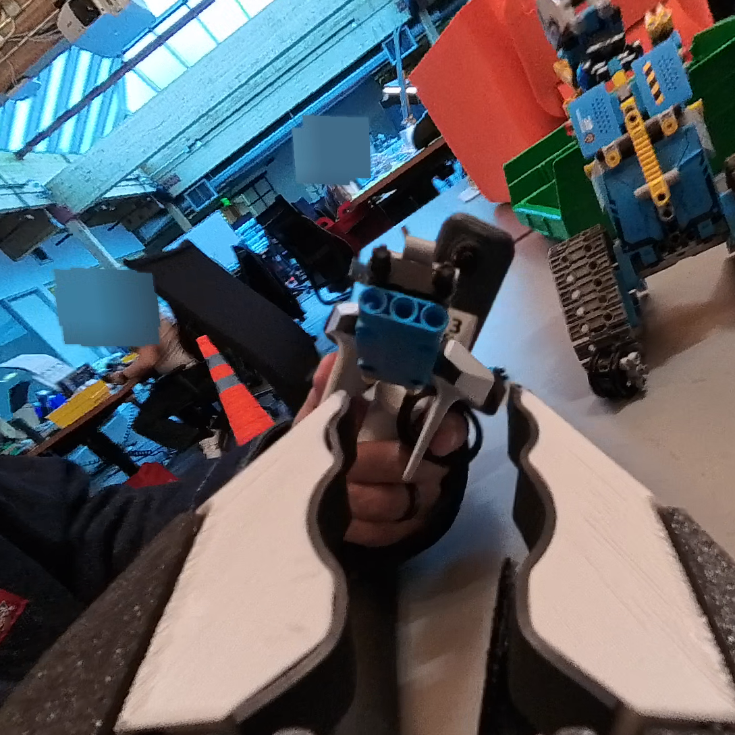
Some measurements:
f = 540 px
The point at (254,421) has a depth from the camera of 2.77 m.
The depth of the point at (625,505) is 0.09 m.
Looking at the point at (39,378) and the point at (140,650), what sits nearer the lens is the point at (140,650).
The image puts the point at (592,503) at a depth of 0.09 m.
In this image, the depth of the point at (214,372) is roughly 2.85 m.
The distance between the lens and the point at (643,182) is 0.32 m.
